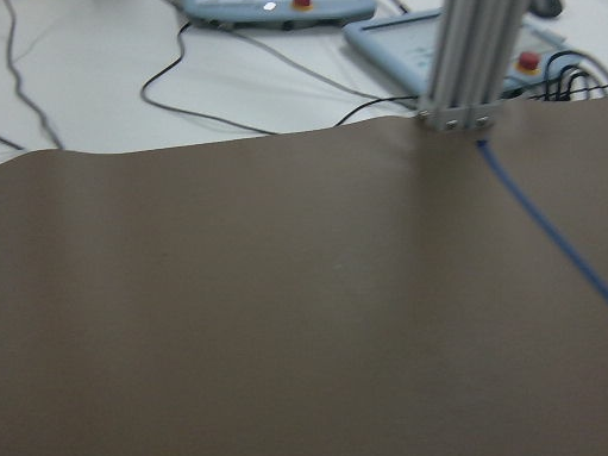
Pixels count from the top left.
which is deeper the spot at pixel column 439, row 205 or the spot at pixel column 561, row 361
(A) the spot at pixel column 561, row 361
(B) the spot at pixel column 439, row 205
Answer:
B
What's the camera's distance to the spot at pixel column 210, row 147?
(A) 17.7 inches
(B) 30.5 inches
Answer:
A
Is the spot at pixel column 553, row 331 farther from the camera than the spot at pixel column 100, row 436?
(A) Yes
(B) No
Answer:
A
Estimate how far from the lens the spot at pixel column 465, row 85 is.
(A) 4.8 inches
(B) 18.0 inches
(C) 34.8 inches
(D) 9.3 inches
Answer:
B
Along the viewing direction, how far away is the spot at pixel column 196, row 225?
(A) 15.2 inches
(B) 48.6 inches
(C) 27.2 inches
Answer:
A
I'd like to know the distance between the spot at pixel column 553, row 331 and the spot at pixel column 465, row 85.
(A) 6.0 inches
(B) 8.7 inches
(C) 4.2 inches
(D) 12.6 inches
Answer:
B
